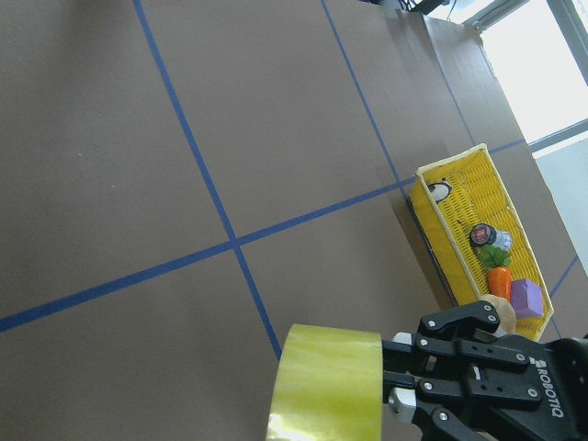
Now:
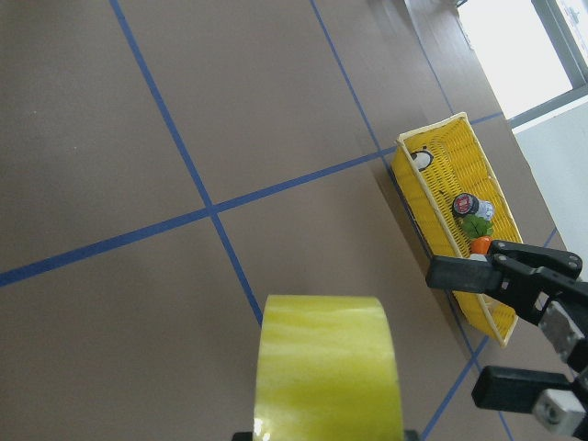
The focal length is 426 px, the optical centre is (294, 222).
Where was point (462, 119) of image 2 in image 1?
[482, 151]
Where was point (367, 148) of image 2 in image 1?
[386, 179]
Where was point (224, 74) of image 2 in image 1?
[251, 112]
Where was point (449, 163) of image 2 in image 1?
[468, 192]
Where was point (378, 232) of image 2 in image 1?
[394, 263]
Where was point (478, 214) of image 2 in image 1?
[495, 244]
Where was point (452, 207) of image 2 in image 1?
[469, 236]
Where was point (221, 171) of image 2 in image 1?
[245, 205]
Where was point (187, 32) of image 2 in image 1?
[218, 73]
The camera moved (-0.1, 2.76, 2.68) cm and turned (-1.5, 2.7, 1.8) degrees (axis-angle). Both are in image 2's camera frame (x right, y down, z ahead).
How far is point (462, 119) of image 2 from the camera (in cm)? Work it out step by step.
Match in image 1: (482, 151)
Lens distortion: small
With the camera's turn undone = (482, 151) rotated by (1.5, -2.7, -1.8) degrees = (457, 135)
Parallax in y = 135 - 119 = 16 px
Pixels from centre = 135 - 222 = -87 px
Depth = (focal length * move down - pixels from centre * move ahead) / parallax = (426 * 2.76 - (-87) * 2.68) / 16 = (1175.76 - (-233.16)) / 16 = 1408.92 / 16 = 88.1 cm
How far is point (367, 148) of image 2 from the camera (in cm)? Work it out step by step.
Match in image 1: (386, 179)
Lens distortion: small
With the camera's turn undone = (386, 179) rotated by (1.5, -2.7, -1.8) degrees = (364, 166)
Parallax in y = 166 - 148 = 18 px
Pixels from centre = 166 - 222 = -56 px
Depth = (focal length * move down - pixels from centre * move ahead) / parallax = (426 * 2.76 - (-56) * 2.68) / 18 = (1175.76 - (-150.08)) / 18 = 1325.84 / 18 = 73.7 cm
